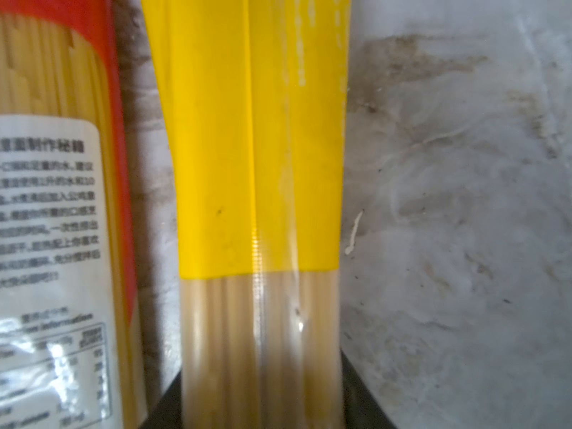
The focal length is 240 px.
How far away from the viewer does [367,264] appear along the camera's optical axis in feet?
0.350

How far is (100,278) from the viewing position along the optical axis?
74 millimetres

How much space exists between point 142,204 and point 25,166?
34 millimetres

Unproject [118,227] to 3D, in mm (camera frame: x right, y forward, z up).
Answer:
(-59, 79, -4)

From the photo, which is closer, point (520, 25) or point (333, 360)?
point (333, 360)

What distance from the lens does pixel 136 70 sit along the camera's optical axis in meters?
0.090

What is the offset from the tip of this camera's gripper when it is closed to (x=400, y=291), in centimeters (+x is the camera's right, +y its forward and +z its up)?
(5.8, 1.4, 1.8)

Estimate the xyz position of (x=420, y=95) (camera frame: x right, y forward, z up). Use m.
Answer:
(0.058, 0.110, 0.049)

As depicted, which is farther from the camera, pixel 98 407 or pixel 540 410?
pixel 540 410

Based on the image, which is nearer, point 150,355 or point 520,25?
point 150,355

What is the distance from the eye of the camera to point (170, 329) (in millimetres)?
93

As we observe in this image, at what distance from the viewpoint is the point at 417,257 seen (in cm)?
10.9

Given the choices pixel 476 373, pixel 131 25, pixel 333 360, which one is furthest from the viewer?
pixel 476 373

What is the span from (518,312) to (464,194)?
54 millimetres

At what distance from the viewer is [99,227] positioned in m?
0.074

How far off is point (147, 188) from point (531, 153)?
0.544ft

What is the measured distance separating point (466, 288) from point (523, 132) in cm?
7.0

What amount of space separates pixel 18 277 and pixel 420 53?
0.547 feet

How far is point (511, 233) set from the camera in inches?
4.50

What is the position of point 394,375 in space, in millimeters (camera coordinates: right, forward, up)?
(46, 108, -65)

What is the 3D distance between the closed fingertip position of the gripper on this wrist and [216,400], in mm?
39

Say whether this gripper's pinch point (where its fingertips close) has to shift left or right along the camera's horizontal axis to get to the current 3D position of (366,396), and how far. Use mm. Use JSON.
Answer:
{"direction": "right", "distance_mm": 30}

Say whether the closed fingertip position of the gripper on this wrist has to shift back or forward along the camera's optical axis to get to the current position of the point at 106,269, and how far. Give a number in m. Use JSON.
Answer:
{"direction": "back", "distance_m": 0.019}

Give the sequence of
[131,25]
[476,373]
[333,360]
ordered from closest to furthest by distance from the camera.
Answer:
1. [333,360]
2. [131,25]
3. [476,373]

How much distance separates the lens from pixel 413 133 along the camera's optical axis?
0.109m

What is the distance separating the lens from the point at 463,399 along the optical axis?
11.1cm

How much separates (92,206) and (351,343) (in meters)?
0.110
